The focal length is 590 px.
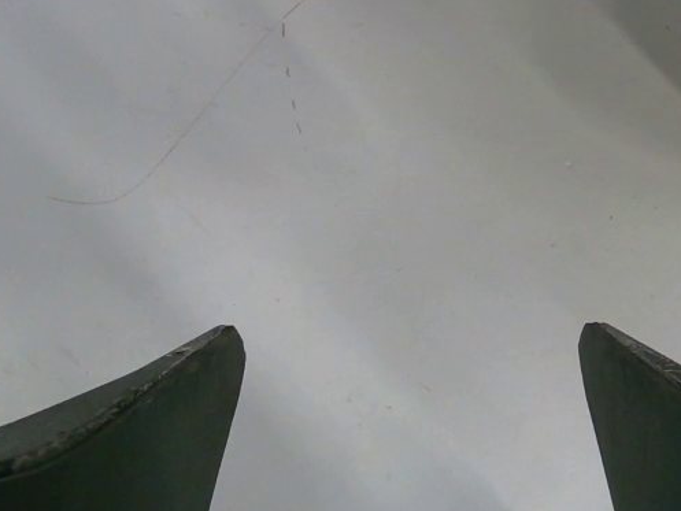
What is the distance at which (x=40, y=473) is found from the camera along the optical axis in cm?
7.5

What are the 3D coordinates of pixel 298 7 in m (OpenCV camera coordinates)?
(-0.019, -0.114, 0.277)

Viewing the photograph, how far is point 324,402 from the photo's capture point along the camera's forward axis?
0.279 metres

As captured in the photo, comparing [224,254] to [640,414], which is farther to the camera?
[224,254]

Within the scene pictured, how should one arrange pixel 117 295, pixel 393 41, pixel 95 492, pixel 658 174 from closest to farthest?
pixel 95 492 → pixel 658 174 → pixel 393 41 → pixel 117 295

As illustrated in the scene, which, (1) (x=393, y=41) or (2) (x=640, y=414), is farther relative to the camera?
(1) (x=393, y=41)

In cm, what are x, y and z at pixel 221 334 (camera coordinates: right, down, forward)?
(-2.7, 1.8, 13.9)

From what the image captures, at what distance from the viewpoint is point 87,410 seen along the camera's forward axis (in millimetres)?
96

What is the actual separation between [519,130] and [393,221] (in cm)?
7.0

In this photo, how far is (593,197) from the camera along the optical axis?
25.2cm

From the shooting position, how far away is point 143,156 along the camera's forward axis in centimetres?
29.4

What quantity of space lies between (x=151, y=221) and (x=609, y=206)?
0.213 m

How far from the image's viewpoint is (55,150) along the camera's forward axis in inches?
11.92

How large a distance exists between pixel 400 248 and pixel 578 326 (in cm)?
8.8

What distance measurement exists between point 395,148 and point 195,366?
172 millimetres

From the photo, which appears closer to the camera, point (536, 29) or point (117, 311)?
point (536, 29)

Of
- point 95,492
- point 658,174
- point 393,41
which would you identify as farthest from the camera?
point 393,41

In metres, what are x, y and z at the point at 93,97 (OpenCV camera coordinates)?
(-0.116, -0.075, 0.298)

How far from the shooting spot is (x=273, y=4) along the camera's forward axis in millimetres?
279

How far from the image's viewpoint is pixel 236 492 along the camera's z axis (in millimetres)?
289

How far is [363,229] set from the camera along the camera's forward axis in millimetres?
273

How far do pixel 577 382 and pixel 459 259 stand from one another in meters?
0.078

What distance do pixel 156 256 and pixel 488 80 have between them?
176mm
